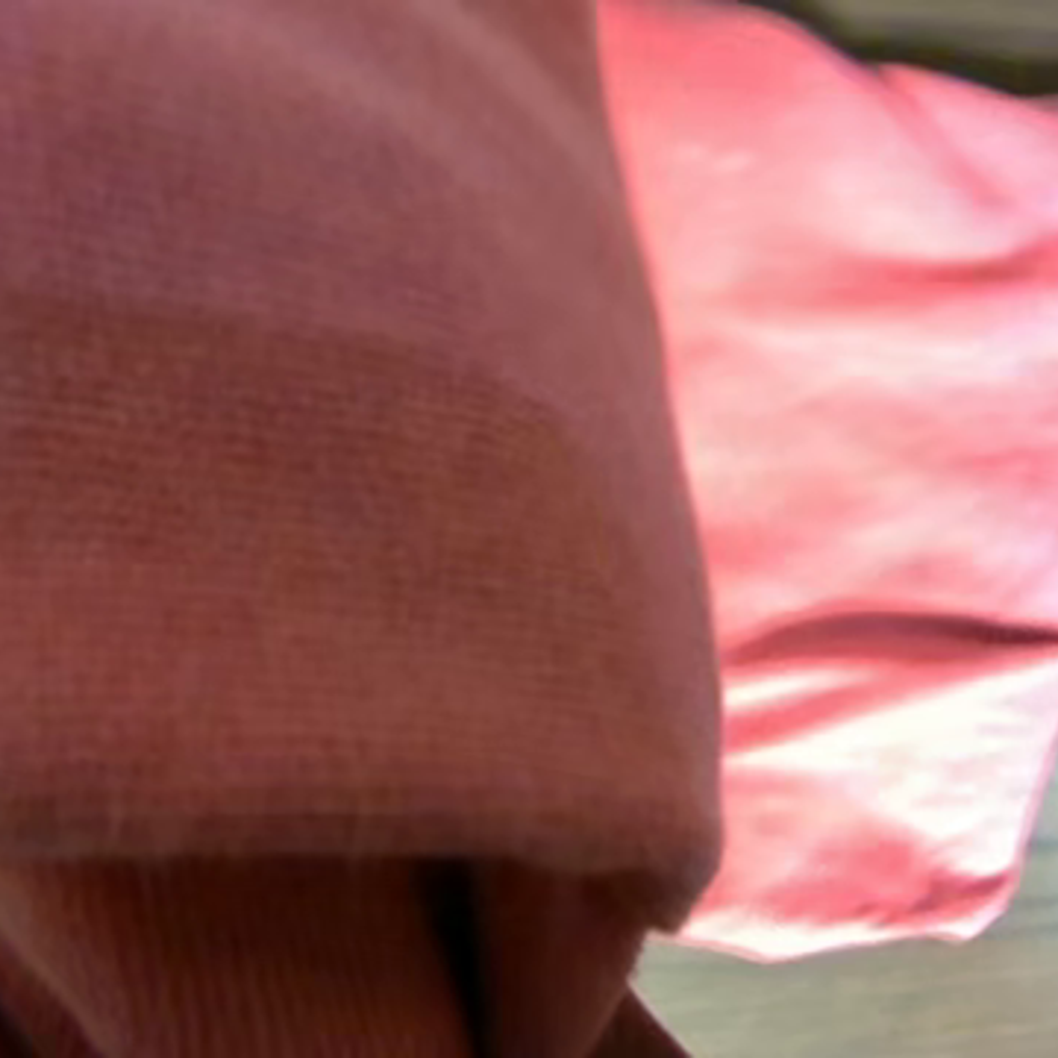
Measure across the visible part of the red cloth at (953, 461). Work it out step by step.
Physical span ≈ 19.5 cm
Opposite edges: (918, 70), (994, 916)
Apparent span = √((994 − 918)² + (916 − 70)²) = 849 px
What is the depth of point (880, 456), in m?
0.203
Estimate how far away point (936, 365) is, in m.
0.198
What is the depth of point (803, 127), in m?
0.188
